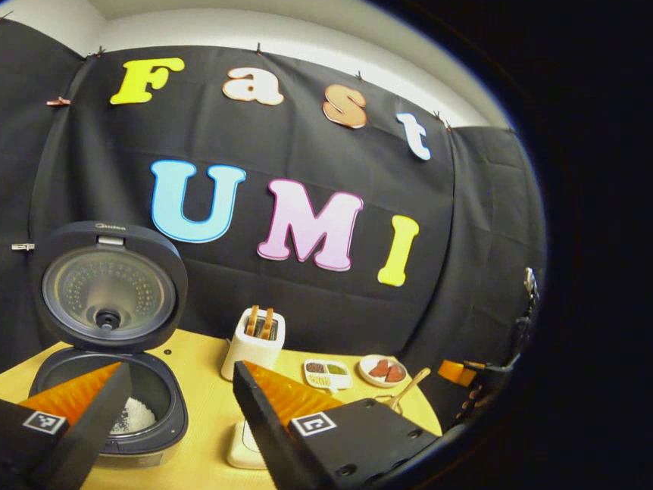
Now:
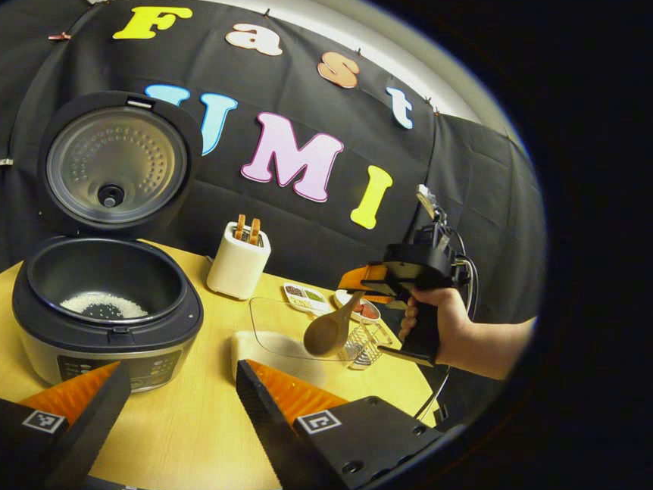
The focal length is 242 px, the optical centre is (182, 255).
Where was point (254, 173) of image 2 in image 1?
[271, 251]
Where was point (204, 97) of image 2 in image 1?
[210, 170]
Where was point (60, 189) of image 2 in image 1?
[59, 313]
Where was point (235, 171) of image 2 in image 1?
[252, 251]
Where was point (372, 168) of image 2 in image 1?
[396, 219]
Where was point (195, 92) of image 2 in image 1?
[201, 165]
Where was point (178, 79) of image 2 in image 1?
[182, 152]
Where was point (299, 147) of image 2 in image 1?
[316, 213]
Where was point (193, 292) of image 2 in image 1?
[182, 407]
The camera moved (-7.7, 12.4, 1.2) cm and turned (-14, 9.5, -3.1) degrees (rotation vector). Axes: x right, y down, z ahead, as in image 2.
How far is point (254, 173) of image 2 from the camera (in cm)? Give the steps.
Same point in image 1: (271, 251)
Lens distortion: too large to triangulate
Estimated depth: about 77.6 cm
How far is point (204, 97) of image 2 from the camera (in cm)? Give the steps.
Same point in image 1: (210, 170)
Lens distortion: too large to triangulate
Estimated depth: about 67.7 cm
